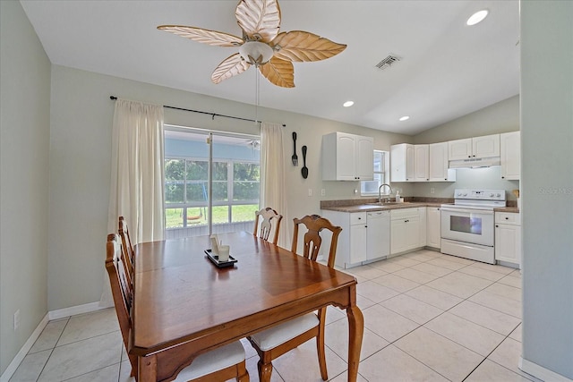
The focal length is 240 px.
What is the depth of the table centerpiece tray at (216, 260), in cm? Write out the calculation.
Edges: (204, 252), (237, 261)
True size ~ 23.6 cm
Size in the image = sqrt((237 - 204)**2 + (261 - 252)**2) = 34 px
Depth = focal length * true size / size in the image = 240 * 23.6 / 34 = 166.6 cm
